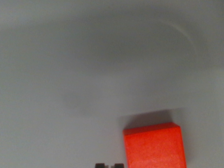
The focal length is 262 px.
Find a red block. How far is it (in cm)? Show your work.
Position in the image: (155, 154)
Edge pixels: (127, 159), (184, 151)
Apparent size = sqrt((184 - 127)**2 + (159 - 151)**2) = 58 px
Real size ~ 4.4 cm
Distance from the camera = focal length * real size / apparent size = 262 * 4.4 / 58 = 19.9 cm
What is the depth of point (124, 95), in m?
0.219
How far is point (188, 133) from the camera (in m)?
0.221
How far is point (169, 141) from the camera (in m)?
0.200
